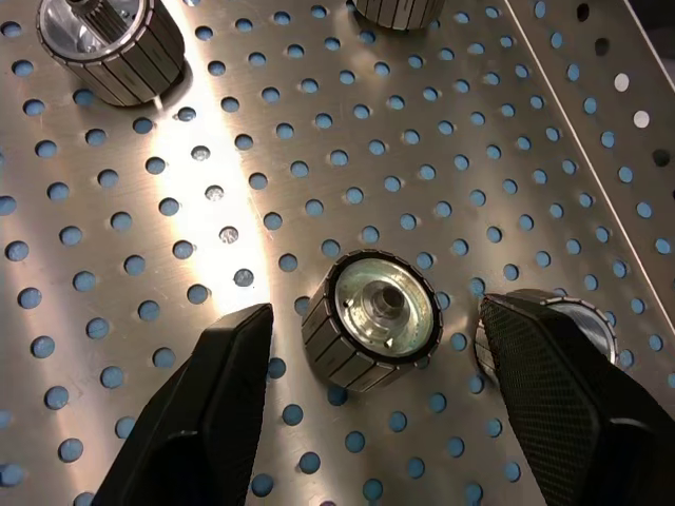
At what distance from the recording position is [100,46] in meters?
0.136

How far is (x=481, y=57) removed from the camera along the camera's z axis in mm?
186

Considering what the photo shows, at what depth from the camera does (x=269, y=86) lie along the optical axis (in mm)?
166

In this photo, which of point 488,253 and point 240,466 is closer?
point 240,466

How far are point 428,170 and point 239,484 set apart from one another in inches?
5.20

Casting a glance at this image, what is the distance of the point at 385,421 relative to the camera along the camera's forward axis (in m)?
0.136

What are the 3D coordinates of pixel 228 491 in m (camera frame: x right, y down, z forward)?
(-0.018, 0.039, 0.068)

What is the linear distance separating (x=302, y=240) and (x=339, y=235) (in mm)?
14

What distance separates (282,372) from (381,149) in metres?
0.093

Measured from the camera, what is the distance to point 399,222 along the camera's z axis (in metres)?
0.160

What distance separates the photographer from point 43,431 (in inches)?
4.78

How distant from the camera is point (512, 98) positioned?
0.601ft

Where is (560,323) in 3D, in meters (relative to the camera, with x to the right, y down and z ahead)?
(0.042, 0.013, 0.079)

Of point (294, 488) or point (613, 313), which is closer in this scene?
point (294, 488)

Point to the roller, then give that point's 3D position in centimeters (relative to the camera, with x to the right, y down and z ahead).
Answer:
(371,317), at (0.9, 1.7, 11.4)

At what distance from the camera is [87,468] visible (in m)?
0.122

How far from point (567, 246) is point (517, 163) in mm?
40

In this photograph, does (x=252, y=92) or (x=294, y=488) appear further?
(x=252, y=92)
